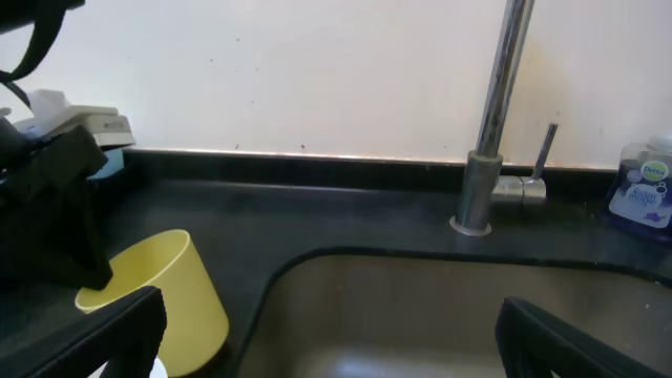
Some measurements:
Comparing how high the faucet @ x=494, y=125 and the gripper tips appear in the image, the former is higher.
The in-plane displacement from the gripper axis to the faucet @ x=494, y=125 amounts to 164 mm to the right and 37 mm down.
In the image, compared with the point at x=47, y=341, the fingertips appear higher.
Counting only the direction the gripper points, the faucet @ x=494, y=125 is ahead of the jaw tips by 285 mm.
